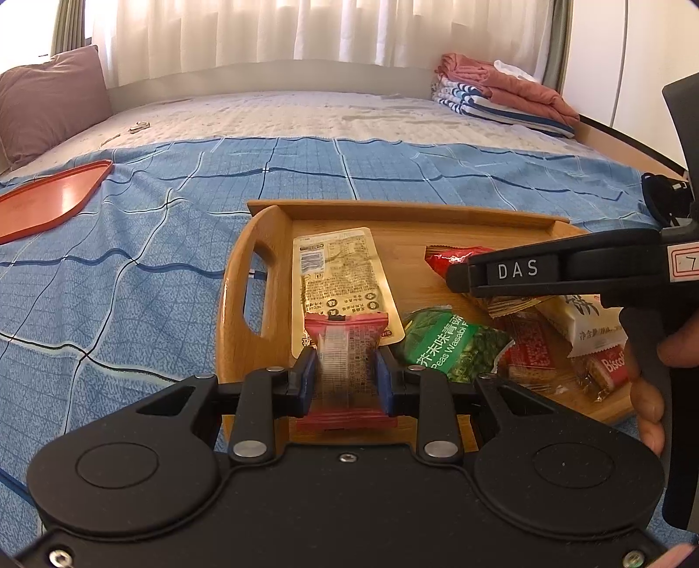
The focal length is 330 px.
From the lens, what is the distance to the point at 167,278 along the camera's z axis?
221 millimetres

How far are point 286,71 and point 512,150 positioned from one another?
1.001m

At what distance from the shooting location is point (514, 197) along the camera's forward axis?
417mm

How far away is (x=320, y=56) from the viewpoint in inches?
44.77

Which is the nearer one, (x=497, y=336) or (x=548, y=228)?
(x=497, y=336)

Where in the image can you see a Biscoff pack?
(607, 367)

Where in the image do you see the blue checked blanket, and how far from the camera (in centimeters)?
[130, 284], 20.9 centimeters

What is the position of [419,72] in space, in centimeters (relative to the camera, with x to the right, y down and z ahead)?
(31.6, -91.7, 124.6)

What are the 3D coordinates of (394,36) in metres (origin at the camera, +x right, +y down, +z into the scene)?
(0.190, -1.013, 1.098)

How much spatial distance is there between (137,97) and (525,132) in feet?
5.229

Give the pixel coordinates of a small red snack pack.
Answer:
[344,349]

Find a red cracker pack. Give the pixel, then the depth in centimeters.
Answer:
(529, 349), 18.0 centimeters

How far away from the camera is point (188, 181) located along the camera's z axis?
14.72 inches

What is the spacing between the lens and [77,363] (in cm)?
14.7

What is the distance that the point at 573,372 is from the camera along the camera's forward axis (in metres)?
0.170

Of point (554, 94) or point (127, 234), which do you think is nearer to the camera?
point (127, 234)

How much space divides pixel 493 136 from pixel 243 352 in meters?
0.903

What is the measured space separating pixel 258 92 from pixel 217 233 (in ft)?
3.890

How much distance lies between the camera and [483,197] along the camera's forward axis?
398 millimetres

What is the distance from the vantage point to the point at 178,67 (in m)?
1.049

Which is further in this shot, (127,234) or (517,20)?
(517,20)
